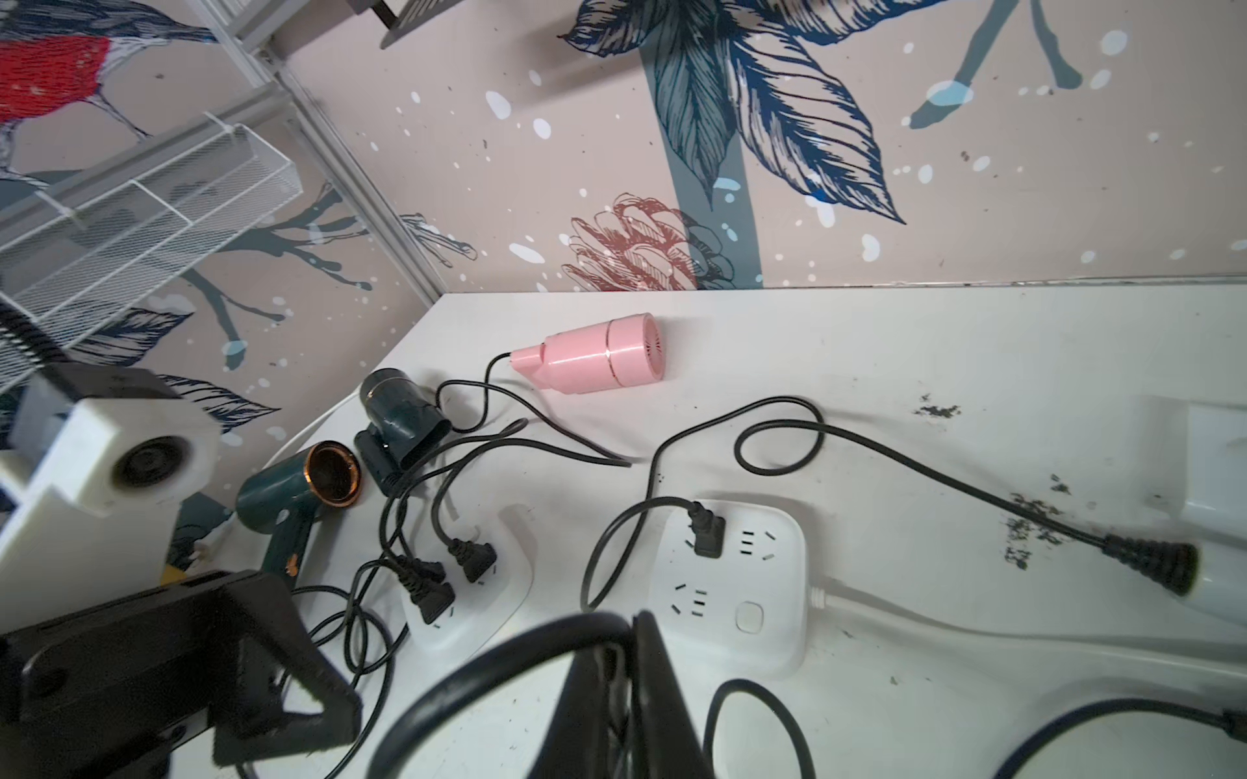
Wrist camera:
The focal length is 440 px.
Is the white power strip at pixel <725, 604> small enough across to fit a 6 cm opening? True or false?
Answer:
false
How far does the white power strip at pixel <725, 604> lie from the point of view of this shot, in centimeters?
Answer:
27.4 cm
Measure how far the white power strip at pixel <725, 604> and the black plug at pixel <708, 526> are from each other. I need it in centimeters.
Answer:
4.5 cm
